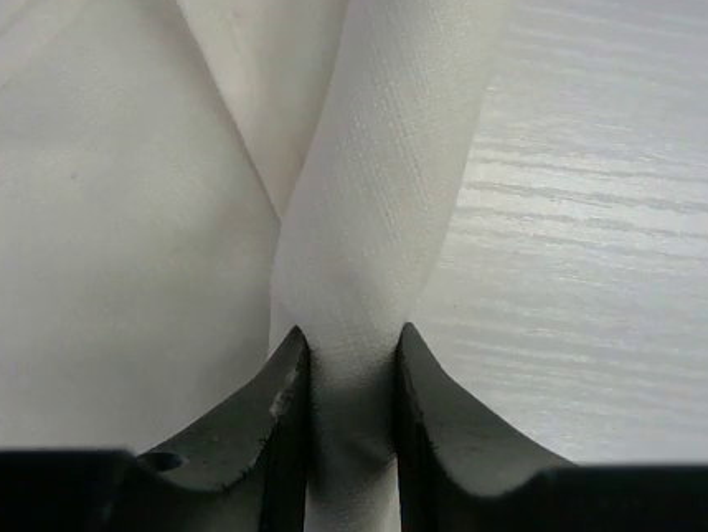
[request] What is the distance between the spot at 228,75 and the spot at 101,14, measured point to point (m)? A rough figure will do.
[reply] Approximately 0.04 metres.
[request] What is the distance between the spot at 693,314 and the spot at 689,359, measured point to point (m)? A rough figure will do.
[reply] Approximately 0.01 metres.
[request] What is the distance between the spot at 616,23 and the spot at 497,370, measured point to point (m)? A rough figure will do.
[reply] Approximately 0.09 metres.
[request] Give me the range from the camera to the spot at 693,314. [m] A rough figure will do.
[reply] Approximately 0.16 metres.
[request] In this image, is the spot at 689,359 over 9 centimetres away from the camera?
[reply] Yes.
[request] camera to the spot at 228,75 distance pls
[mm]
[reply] Approximately 163 millimetres.
